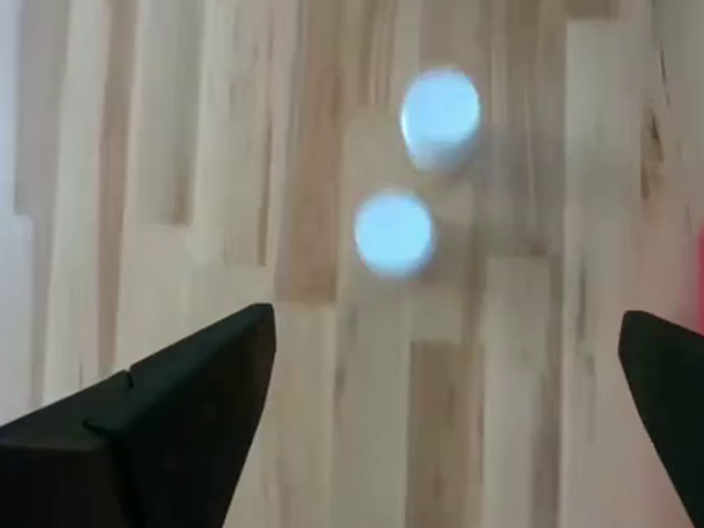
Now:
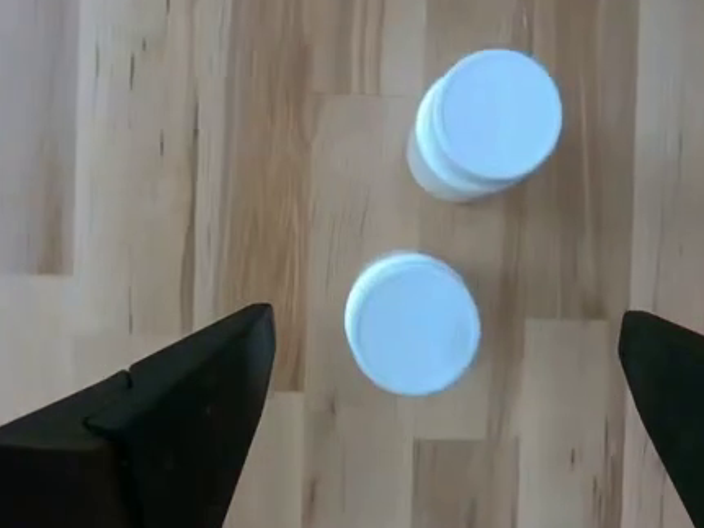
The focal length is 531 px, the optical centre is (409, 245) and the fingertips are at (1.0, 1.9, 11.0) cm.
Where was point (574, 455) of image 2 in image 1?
[524, 355]
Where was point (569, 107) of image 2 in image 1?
[516, 117]
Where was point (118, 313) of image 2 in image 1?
[219, 252]
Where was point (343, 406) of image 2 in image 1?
[362, 314]
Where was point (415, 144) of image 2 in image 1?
[405, 136]
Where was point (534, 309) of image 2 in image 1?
[494, 250]
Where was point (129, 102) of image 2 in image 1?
[230, 118]
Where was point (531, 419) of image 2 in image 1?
[494, 331]
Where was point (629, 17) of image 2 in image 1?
[559, 52]
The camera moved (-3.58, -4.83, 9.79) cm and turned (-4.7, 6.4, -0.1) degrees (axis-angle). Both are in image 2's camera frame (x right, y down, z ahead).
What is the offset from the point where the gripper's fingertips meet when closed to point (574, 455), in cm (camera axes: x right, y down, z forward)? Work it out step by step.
Match in image 1: (524, 355)
Lens distortion: small
Without the rotation = (524, 355) rotated by (4.7, -6.4, 0.1) degrees = (462, 309)
Parallax in y = 309 - 455 = -146 px
Pixels from centre = 309 - 245 = 64 px
Depth = (focal length · move down - pixels from centre · move ahead) / parallax = (531 · (-4.83) - 64 · 9.79) / (-146) = (-2564.73 - 626.56) / (-146) = -3191.29 / (-146) = 21.9 cm
Right of the camera = (x - centre x) · depth / focal length = (574 - 409) · 21.9 / 531 = 6.8 cm
Down from the camera = (y - centre y) · depth / focal length = (455 - 245) · 21.9 / 531 = 8.7 cm
Offset = (right, down, depth) - fingertips = (6.8, 8.7, 21.9) - (1.0, 1.9, 11.0) = (5.8, 6.8, 10.9) cm
Would the fingertips close on that exact spot? no
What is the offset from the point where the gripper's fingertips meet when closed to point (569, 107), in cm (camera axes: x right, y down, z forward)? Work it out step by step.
Match in image 1: (516, 117)
Lens distortion: small
Without the rotation = (516, 117) rotated by (4.7, -6.4, 0.1) degrees = (457, 72)
Parallax in x = 457 - 569 = -112 px
Pixels from centre = 457 - 409 = 48 px
Depth = (focal length · move right - pixels from centre · move ahead) / parallax = (531 · (-3.58) - 48 · 9.79) / (-112) = (-1900.98 - 469.92) / (-112) = -2370.9 / (-112) = 21.2 cm
Right of the camera = (x - centre x) · depth / focal length = (569 - 409) · 21.2 / 531 = 6.4 cm
Down from the camera = (y - centre y) · depth / focal length = (107 - 245) · 21.2 / 531 = -5.5 cm
Offset = (right, down, depth) - fingertips = (6.4, -5.5, 21.2) - (1.0, 1.9, 11.0) = (5.4, -7.4, 10.2) cm
Would the fingertips close on that exact spot? no
